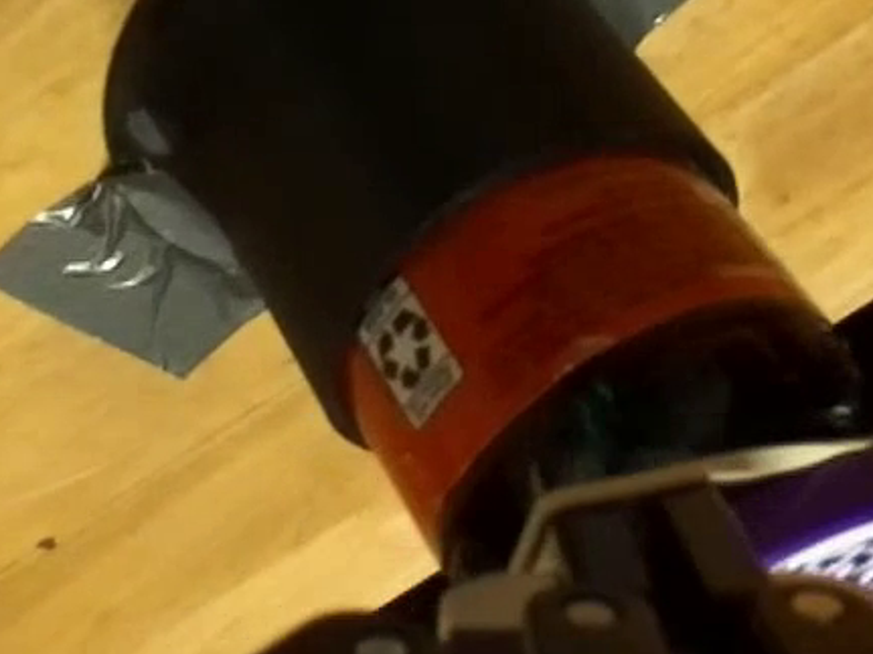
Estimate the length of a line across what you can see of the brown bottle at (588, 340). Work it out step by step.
Physical size ≈ 6.9 cm
Opposite edges: (357, 426), (781, 269)
Apparent size = √((781 − 357)² + (426 − 269)²) = 452 px
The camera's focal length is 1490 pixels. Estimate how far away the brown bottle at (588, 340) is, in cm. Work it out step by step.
Depth = focal length × physical size / apparent size = 1490 × 6.9 / 452 = 22.7 cm
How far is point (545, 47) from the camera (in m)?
0.243
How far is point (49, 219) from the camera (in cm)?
28.8
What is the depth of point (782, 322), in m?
0.221
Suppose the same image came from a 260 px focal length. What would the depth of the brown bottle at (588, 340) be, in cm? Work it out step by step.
Depth = focal length × physical size / apparent size = 260 × 6.9 / 452 = 4.0 cm
